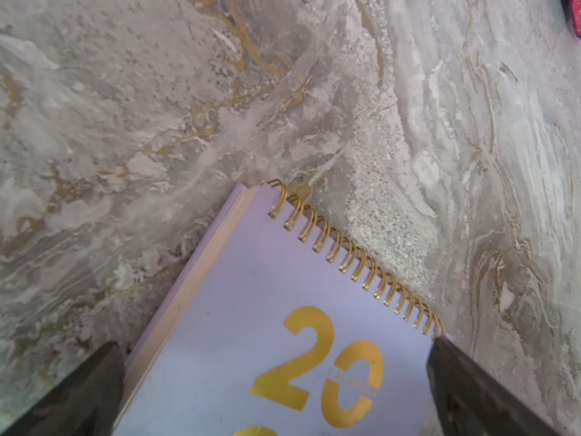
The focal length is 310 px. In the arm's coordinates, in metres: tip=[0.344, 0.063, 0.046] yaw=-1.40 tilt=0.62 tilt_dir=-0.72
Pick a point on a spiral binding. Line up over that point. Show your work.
Spiral binding: pixel (344, 243)
Spot straight below the gripper: (258, 330)
Error right in the picture ≈ 0.047 m
Error up in the picture ≈ 0.019 m
Picture right, in the arm's axes = (cos(yaw), sin(yaw)) = (cos(-1.40), sin(-1.40)) = (0.170, -0.985)
Picture up, in the arm's axes = (-sin(yaw), cos(yaw)) = (0.985, 0.170)
Move = error right · picture right + error up · picture up = 0.047 · (0.170, -0.985) + 0.019 · (0.985, 0.170) = (0.027, -0.043) m
New position = tip + move = (0.344, 0.063) + (0.027, -0.043) = (0.371, 0.020) m
Length of the move = √(0.027² + (-0.043)²) = 0.051 m
Already lined up (within 0.02 m)? 0.051 ≥ 0.02, so no
